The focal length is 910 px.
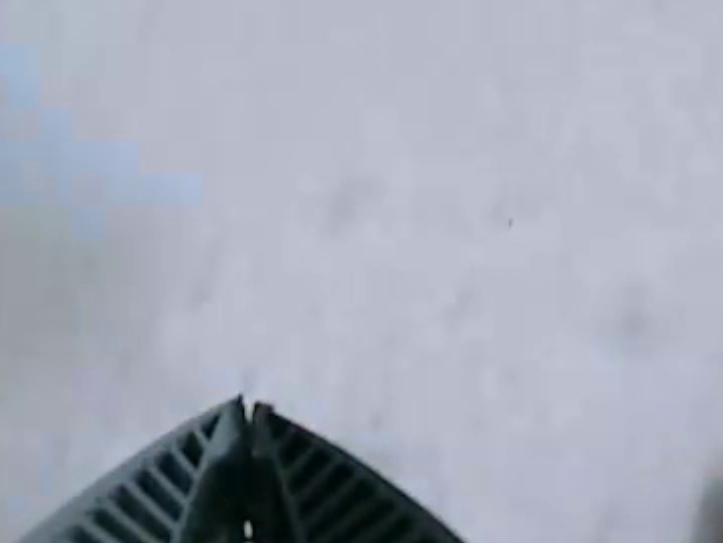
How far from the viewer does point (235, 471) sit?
0.114 meters

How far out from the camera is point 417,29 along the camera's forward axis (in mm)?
185

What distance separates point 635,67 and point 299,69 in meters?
0.068

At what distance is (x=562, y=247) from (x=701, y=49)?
52 mm

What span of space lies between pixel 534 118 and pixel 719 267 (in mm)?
47

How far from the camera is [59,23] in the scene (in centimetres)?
17.5

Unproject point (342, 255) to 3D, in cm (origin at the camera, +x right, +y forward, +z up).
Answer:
(-0.4, 17.6, 0.3)

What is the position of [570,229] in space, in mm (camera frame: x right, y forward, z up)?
(41, 184, 8)

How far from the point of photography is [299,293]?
0.174 m

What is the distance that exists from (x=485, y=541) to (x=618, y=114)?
89 mm

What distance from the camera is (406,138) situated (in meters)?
0.182

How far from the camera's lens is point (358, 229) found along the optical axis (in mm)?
178

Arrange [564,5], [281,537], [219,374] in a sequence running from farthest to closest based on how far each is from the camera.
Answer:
[564,5] > [219,374] > [281,537]

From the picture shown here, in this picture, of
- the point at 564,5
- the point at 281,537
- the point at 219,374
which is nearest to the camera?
the point at 281,537

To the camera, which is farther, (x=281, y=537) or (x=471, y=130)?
(x=471, y=130)

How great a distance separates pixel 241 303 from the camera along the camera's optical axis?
0.172m

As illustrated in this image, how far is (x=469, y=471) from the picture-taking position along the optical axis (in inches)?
6.87

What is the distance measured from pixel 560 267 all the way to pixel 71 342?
0.095 m

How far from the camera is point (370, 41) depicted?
183mm

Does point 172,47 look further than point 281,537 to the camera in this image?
Yes

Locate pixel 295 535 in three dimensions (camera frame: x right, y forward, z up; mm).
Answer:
(-7, 100, -29)
